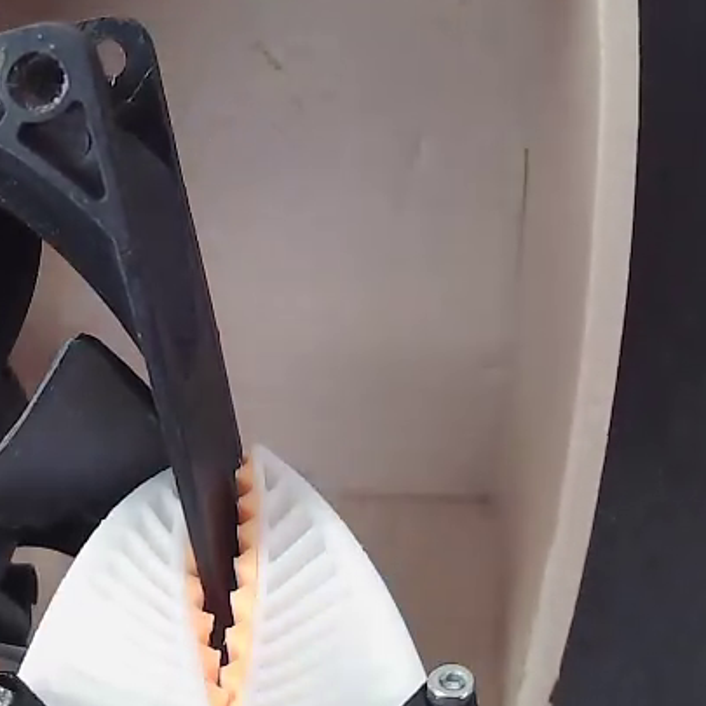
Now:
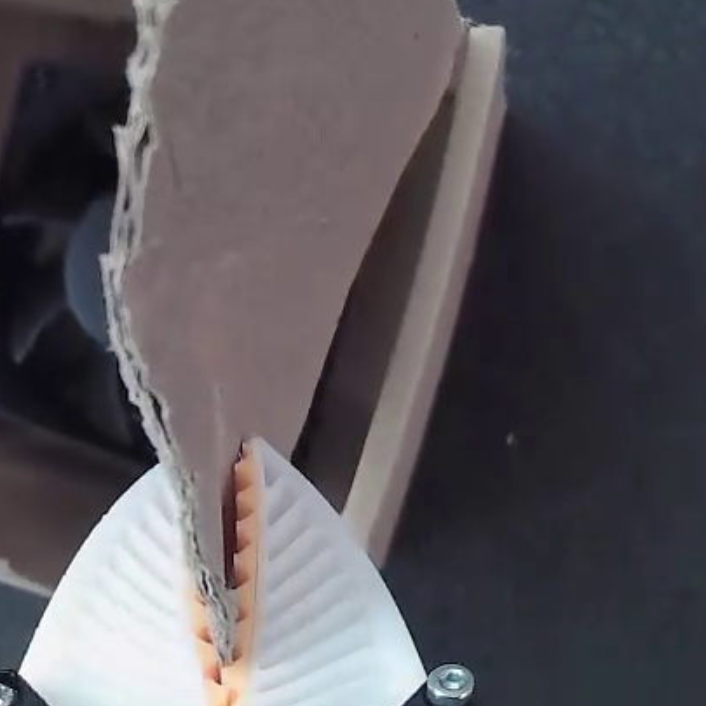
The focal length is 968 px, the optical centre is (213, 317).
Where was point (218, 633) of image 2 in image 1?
moved
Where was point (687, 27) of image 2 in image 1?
out of view
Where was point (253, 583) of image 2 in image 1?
moved
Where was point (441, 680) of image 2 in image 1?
on the gripper
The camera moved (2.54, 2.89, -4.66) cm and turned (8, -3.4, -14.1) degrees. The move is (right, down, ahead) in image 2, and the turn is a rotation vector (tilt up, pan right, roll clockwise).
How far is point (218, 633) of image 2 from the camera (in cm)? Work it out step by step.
In image 1: it moved, so can't triangulate
Depth by eye ≈ 11.2 cm
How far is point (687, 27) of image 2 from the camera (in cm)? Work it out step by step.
In image 1: out of view, so can't triangulate
Depth by eye ≈ 21.9 cm
